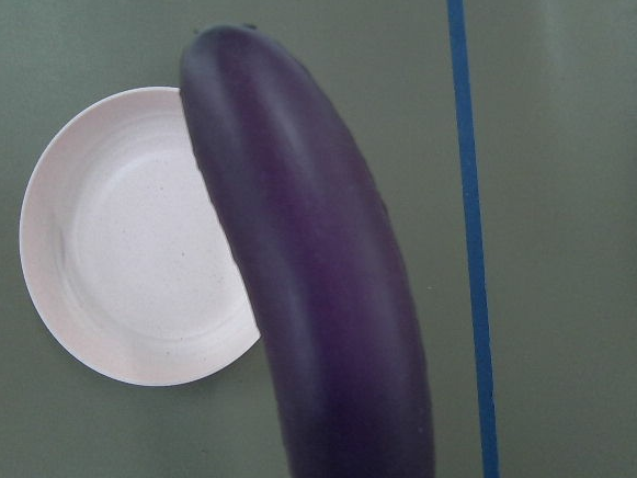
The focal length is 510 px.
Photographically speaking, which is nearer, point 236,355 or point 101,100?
point 236,355

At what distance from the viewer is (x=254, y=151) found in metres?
0.109

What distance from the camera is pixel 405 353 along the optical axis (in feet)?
0.372

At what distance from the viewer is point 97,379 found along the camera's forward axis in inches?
15.18

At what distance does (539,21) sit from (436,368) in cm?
23.8

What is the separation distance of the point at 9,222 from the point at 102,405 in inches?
6.28

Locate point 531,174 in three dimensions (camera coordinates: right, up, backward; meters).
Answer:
(0.138, 0.042, -0.328)

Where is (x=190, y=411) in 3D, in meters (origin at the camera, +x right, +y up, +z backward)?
(-0.093, -0.126, -0.371)

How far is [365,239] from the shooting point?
11.1cm

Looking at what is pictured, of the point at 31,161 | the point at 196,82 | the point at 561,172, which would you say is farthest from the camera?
the point at 31,161

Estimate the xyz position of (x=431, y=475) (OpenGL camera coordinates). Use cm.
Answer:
(2.9, -6.1, -13.0)

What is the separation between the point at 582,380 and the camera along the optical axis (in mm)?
322

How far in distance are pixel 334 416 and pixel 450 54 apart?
29.5cm

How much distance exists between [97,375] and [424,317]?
24.7 centimetres

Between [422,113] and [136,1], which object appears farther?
[136,1]

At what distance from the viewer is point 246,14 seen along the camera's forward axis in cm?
36.5

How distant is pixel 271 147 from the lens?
109 mm

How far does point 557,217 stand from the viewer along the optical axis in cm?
32.5

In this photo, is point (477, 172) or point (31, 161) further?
point (31, 161)

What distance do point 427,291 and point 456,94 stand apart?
0.132 m

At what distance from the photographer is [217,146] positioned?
11.1cm

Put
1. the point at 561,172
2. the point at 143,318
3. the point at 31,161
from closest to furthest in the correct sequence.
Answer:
the point at 561,172, the point at 143,318, the point at 31,161
